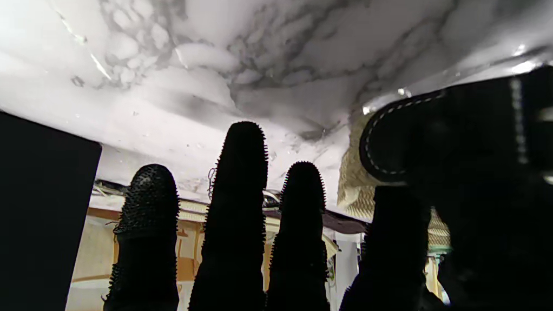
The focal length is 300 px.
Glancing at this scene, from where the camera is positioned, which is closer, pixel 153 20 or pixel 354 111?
pixel 153 20

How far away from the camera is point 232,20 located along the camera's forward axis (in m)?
0.08

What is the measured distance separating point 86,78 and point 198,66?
0.157 feet

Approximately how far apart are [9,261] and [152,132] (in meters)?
0.09

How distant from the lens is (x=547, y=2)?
0.07 meters

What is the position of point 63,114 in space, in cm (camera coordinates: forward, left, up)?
(14.8, 10.6, 2.0)

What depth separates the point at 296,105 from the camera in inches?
5.07

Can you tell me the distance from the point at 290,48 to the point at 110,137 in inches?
5.20

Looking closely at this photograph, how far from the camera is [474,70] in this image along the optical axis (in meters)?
0.10

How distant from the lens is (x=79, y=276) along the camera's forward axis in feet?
1.77

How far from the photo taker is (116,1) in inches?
3.14

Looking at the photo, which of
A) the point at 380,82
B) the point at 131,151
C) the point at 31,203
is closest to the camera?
the point at 380,82

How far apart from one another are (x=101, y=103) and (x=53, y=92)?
0.060 ft

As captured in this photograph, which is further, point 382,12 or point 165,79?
point 165,79

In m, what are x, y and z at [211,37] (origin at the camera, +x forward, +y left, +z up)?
(0.091, 0.020, 0.036)

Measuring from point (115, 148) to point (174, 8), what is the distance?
141 mm

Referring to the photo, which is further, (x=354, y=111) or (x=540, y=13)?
(x=354, y=111)

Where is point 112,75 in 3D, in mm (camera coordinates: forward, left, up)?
(113, 62, 31)

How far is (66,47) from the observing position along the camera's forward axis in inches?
3.87

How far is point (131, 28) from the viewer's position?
8.9 cm

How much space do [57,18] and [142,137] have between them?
9.4cm

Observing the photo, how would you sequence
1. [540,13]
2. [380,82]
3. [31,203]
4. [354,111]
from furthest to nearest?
[31,203] > [354,111] > [380,82] > [540,13]

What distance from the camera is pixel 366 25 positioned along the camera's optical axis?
83 mm
